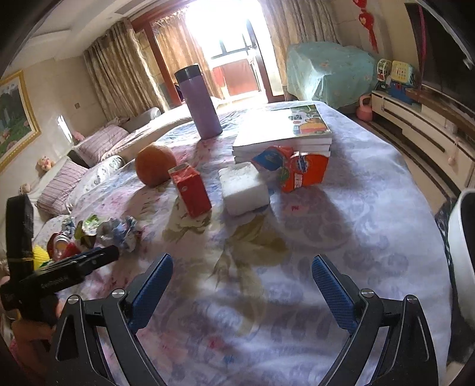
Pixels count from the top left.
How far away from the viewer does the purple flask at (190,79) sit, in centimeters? 33.7 centimeters
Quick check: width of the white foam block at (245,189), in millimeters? 46 millimeters
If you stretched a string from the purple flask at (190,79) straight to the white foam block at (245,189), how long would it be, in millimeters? 329 millimeters
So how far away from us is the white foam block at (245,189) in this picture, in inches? 7.6 inches
